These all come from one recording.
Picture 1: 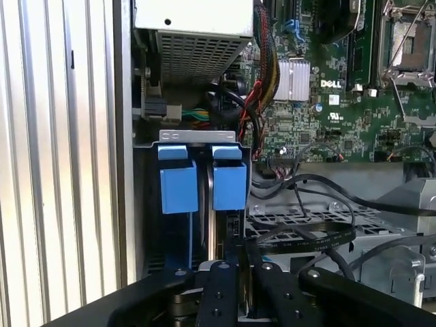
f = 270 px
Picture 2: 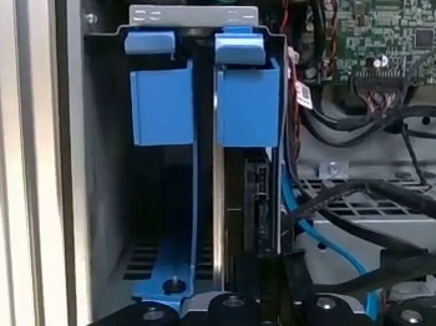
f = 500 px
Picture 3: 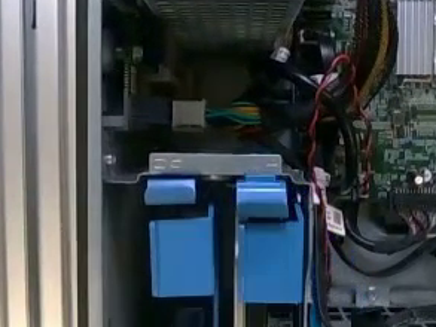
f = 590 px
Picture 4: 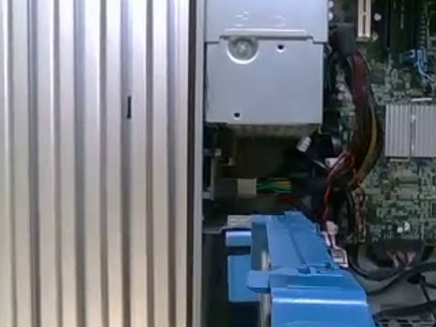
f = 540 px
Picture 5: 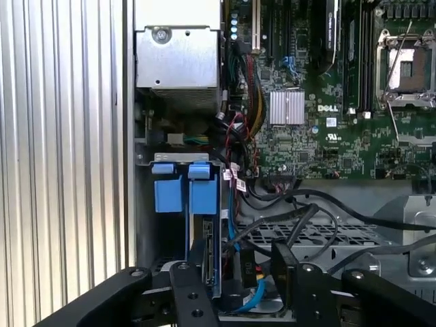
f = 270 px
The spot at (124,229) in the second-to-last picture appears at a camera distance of 18.3 in.
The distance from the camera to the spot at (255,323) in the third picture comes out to 7.7 in.
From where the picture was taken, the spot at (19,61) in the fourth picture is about 18.5 in away.
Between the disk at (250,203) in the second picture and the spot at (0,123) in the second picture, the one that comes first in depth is the disk at (250,203) in the second picture.
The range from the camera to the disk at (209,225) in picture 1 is 6.4 in.
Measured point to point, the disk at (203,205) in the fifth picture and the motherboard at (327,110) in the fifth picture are 9.1 in apart.
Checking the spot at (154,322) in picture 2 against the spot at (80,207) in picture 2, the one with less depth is the spot at (154,322) in picture 2.
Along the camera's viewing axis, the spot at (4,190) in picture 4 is 18.4 in out.
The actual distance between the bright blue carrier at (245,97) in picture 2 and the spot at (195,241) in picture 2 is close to 3.2 in.
